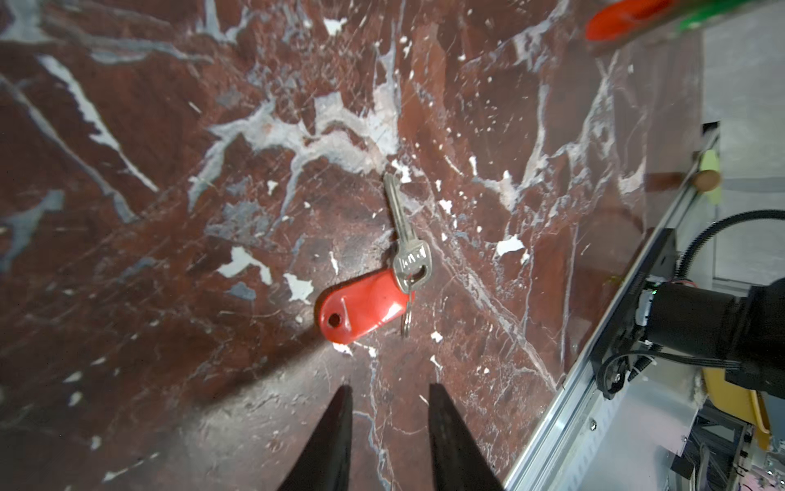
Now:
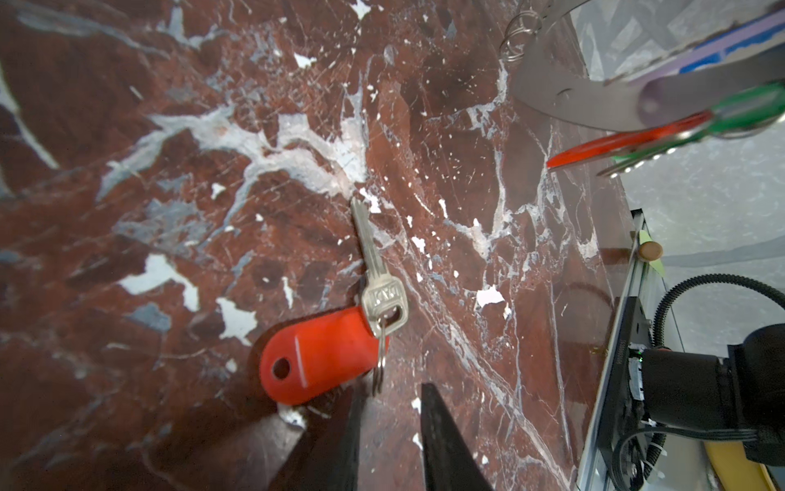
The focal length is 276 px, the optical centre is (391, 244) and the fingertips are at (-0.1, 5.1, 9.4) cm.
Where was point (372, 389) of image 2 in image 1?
[401, 328]
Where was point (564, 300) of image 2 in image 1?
[587, 240]
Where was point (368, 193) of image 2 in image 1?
[400, 164]
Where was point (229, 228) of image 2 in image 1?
[285, 218]
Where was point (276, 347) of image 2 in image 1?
[329, 306]
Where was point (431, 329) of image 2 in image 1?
[451, 279]
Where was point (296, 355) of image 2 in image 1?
[343, 311]
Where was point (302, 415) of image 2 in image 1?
[350, 347]
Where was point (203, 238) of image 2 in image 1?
[267, 229]
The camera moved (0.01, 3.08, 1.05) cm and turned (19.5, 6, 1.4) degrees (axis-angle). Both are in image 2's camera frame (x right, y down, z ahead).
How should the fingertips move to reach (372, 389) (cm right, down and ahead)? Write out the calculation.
In image 1: (401, 328)
Lens distortion: small
Without the rotation = (401, 328) rotated by (-19.5, -6, -1.4) degrees = (375, 448)
Disparity in y = 448 - 389 = 59 px
Pixels from centre = 448 - 244 = 204 px
Depth = (focal length * move down - pixels from centre * move ahead) / disparity = (276 * 3.08 - 204 * 1.05) / 59 = (850.08 - 214.2) / 59 = 635.88 / 59 = 10.8 cm
Right of the camera ~ -0.7 cm
Down from the camera ~ 5.3 cm
Offset = (right, down, depth) - fingertips = (-0.7, 5.3, 10.8) - (-0.1, 5.1, 9.4) = (-0.6, 0.2, 1.4) cm
Would closing now pinch that exact spot? maybe
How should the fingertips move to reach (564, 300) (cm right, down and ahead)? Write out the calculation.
In image 1: (587, 240)
Lens distortion: small, but non-square pixels can throw off triangulation
Estimated depth ~ 22.8 cm
Right of the camera ~ 14.3 cm
Down from the camera ~ 4.4 cm
Offset = (right, down, depth) - fingertips = (14.3, 4.4, 22.8) - (-0.1, 5.1, 9.4) = (14.4, -0.7, 13.4) cm
Would closing now pinch that exact spot? no
